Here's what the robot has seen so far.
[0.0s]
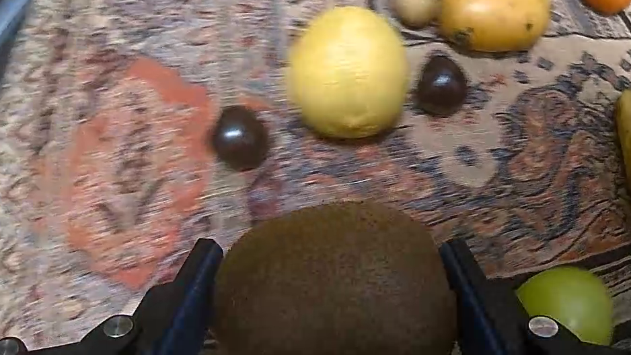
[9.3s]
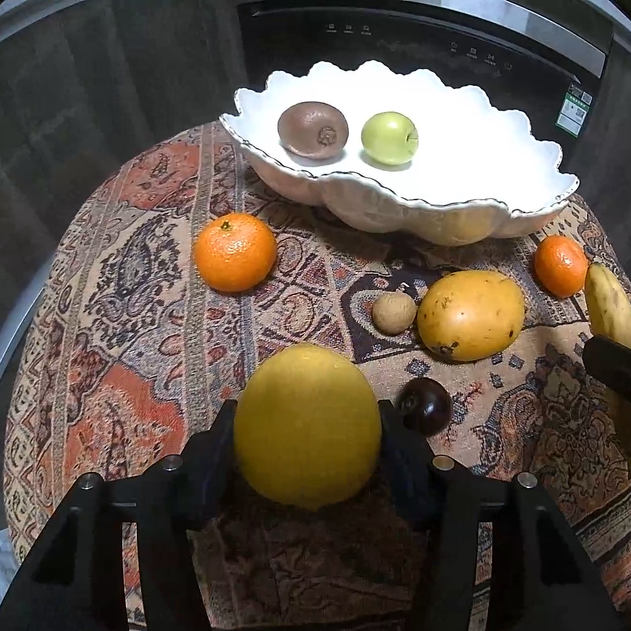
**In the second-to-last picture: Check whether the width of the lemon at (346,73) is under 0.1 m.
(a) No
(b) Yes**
(b) Yes

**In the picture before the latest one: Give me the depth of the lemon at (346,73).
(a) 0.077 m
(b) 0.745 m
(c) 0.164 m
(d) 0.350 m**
(c) 0.164 m

